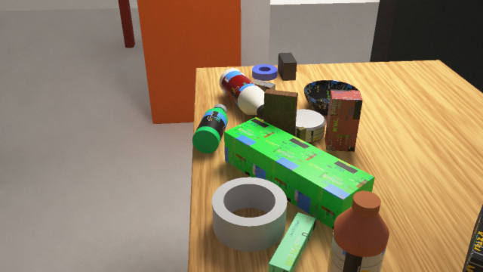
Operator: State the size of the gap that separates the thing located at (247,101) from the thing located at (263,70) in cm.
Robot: about 7 cm
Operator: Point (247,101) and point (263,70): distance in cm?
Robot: about 26 cm
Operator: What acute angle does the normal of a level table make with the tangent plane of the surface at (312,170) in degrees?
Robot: about 90°
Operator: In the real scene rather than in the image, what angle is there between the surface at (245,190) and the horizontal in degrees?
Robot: about 90°
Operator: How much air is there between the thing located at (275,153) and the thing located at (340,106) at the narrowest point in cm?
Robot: about 9 cm
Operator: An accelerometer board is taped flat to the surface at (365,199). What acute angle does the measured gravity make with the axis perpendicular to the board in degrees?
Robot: about 0°
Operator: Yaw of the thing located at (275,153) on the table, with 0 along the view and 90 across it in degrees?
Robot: about 42°
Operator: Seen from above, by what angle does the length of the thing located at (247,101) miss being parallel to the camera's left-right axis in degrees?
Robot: about 66°
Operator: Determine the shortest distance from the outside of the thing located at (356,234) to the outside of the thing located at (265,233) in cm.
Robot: about 8 cm
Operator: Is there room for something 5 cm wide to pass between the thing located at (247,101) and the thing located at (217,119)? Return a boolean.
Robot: false
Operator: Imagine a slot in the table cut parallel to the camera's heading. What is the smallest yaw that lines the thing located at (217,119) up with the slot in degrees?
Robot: about 10°
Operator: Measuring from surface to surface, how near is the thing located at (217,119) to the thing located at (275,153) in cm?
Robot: about 2 cm
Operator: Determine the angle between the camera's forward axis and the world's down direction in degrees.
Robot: about 59°
